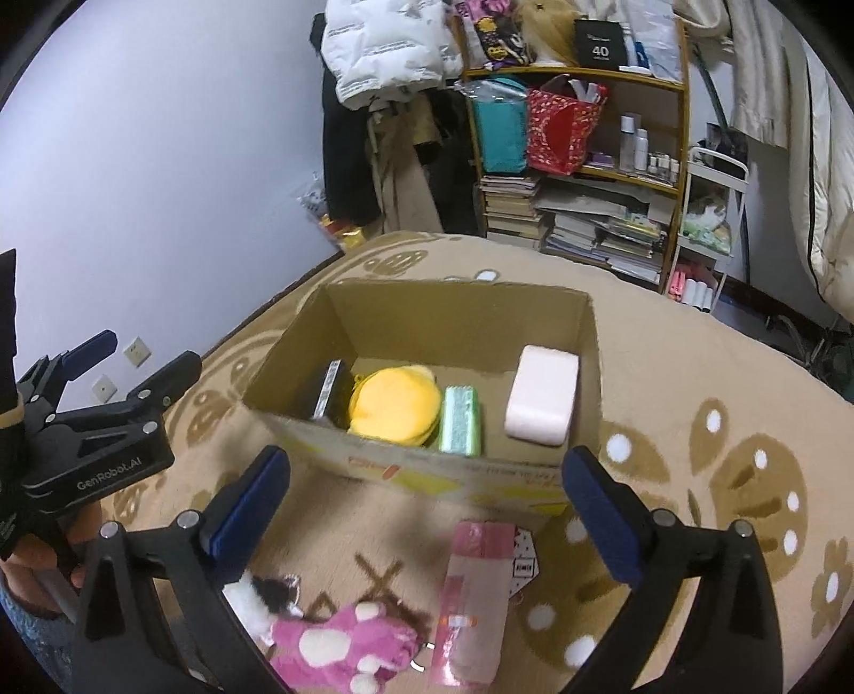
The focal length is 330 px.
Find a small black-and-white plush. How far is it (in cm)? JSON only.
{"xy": [267, 598], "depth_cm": 20.7}
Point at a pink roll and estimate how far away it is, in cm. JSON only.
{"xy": [542, 395], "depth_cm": 24.2}
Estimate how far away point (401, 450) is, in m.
0.182
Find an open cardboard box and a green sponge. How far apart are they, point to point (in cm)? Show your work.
Open cardboard box: at (449, 470), depth ~ 18.9 cm
Green sponge: at (462, 419), depth ~ 24.2 cm
Difference across the image ~ 2.5 cm
Depth difference = 24.2 - 18.9 = 5.3 cm
Distance = sqrt(difference across the image**2 + depth difference**2) = sqrt(2.5**2 + 5.3**2) = 5.9 cm
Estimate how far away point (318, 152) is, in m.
1.081
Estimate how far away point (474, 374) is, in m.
0.334
